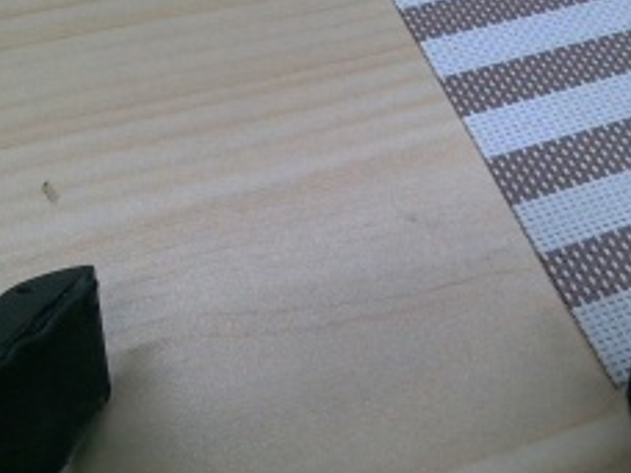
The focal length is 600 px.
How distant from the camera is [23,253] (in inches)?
4.35

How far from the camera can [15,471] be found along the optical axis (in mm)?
64

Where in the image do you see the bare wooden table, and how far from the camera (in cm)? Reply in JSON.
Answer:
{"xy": [78, 145], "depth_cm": 12.3}

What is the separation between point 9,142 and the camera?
0.12 metres

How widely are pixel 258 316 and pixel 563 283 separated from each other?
5.5cm

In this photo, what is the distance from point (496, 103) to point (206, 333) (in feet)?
0.25

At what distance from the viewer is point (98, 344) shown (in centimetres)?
8.5

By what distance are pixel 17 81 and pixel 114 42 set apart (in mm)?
23

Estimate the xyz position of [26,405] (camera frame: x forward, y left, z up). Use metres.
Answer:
(0.067, 0.033, -0.019)

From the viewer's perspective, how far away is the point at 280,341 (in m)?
0.10

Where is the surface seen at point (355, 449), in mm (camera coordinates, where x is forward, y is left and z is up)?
(93, -6, -34)

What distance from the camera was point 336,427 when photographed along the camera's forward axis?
95 millimetres

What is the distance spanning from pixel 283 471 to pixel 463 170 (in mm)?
67

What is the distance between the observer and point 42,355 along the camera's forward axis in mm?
71

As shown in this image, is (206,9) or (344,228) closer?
(344,228)

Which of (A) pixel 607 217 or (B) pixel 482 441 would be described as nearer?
(B) pixel 482 441

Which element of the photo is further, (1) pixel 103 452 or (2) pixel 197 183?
(2) pixel 197 183

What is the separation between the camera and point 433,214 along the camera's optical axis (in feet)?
0.38
